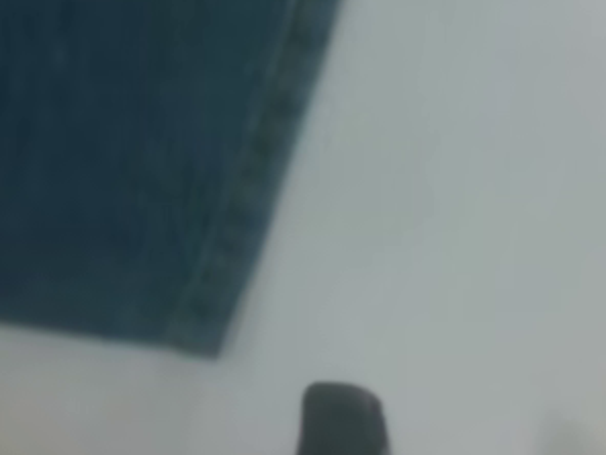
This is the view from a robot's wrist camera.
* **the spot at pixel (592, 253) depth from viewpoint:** 401 millimetres
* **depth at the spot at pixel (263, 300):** 413 millimetres
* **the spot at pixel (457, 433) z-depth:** 400 millimetres
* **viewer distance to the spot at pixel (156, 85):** 429 millimetres
